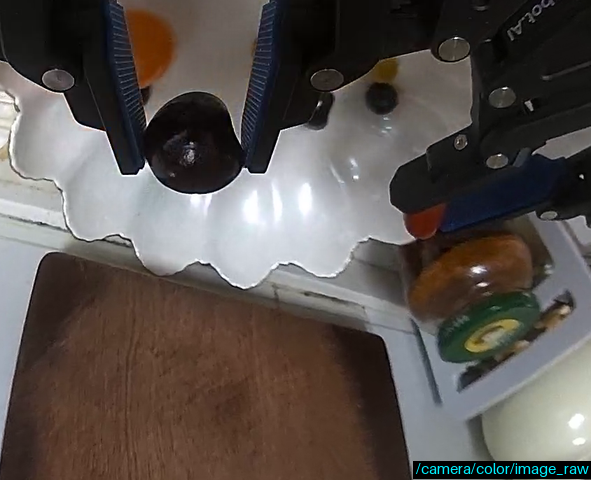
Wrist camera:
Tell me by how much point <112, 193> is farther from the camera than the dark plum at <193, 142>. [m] 0.150 m
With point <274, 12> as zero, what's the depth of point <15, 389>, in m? 0.083 m
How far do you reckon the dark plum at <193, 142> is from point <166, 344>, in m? 0.149 m
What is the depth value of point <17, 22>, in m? 0.055 m
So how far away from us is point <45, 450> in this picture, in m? 0.150 m
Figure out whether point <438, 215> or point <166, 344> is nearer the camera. point <438, 215>
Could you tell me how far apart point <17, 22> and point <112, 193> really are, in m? 0.217 m
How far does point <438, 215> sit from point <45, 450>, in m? 0.192 m
